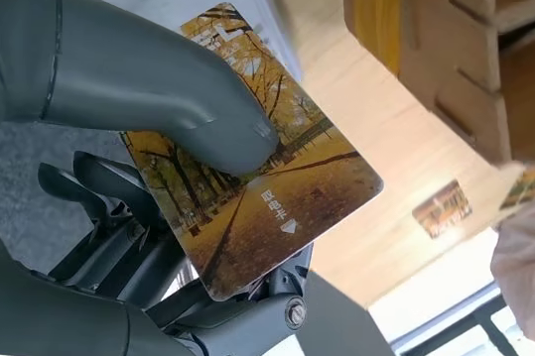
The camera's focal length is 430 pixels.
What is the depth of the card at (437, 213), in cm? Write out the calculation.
Actual span ≈ 5.0 cm
Edge pixels: (422, 225), (463, 195)
Span in the image = √((463 - 422)² + (225 - 195)²) = 51 px
Distance = focal length · actual span / span in the image = 430 · 5.0 / 51 = 42.2 cm
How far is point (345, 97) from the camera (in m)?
0.280
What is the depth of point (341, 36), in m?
0.245
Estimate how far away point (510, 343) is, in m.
2.930
